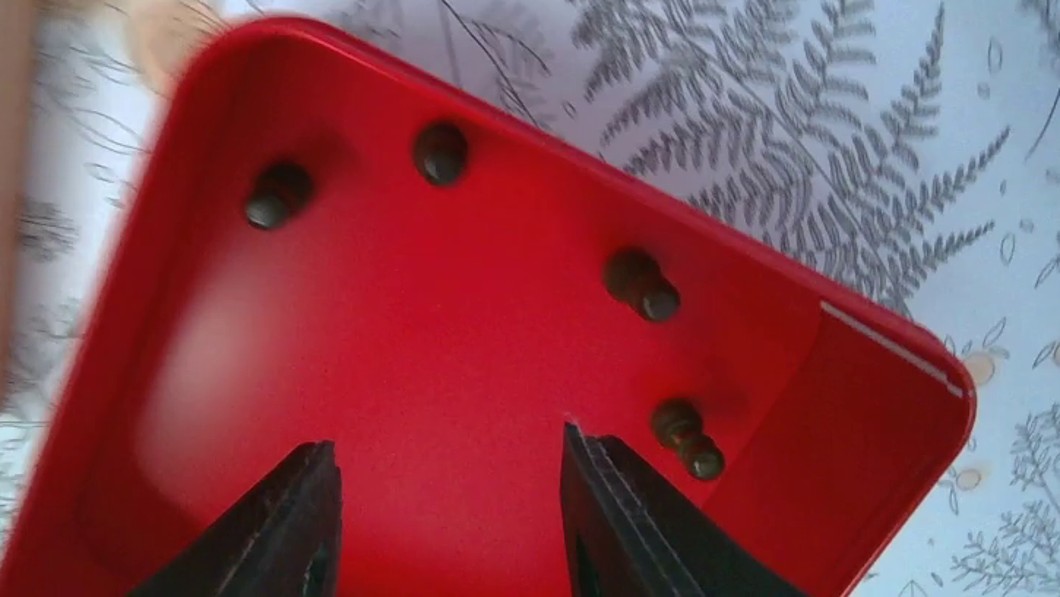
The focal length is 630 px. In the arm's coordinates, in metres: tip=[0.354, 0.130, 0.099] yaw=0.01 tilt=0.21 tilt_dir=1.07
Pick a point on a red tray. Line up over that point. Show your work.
Red tray: at (411, 319)
Going straight down, the gripper lands at: (434, 291)
Gap right in the image ≈ -0.007 m
Gap up in the image ≈ -0.008 m
Image right, in the arm's axes = (cos(yaw), sin(yaw)) = (cos(0.01), sin(0.01)) = (1.000, 0.010)
Image up, in the arm's axes = (-sin(yaw), cos(yaw)) = (-0.010, 1.000)
Move = gap right × image right + gap up × image up = -0.007 × (1.000, 0.010) + (-0.008) × (-0.010, 1.000) = (-0.007, -0.008) m
Goal = tip + move = (0.354, 0.130) + (-0.007, -0.008) = (0.347, 0.122) m
Length of the move = √((-0.007)² + (-0.008)²) = 0.011 m
Lined up to begin with (within 0.02 m)? 0.011 < 0.02, so yes
